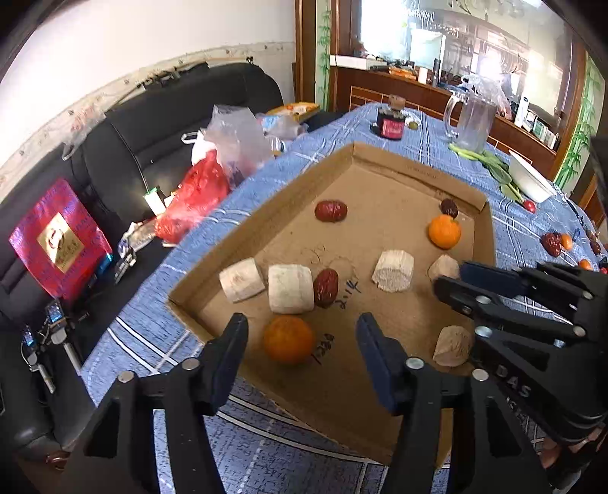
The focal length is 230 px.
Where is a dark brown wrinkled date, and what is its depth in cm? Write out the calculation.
Location: (332, 211)
Edges: (314, 211), (347, 211)
Apparent size = 347 - 314 = 33 px
Physical size: about 3.2 cm
Distance = focal length * physical size / apparent size = 230 * 3.2 / 33 = 22.3 cm
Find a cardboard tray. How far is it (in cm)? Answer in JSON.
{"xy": [393, 194], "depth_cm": 27.2}
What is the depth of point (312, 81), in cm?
119.6
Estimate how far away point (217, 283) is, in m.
0.178
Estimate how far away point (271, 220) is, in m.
0.212
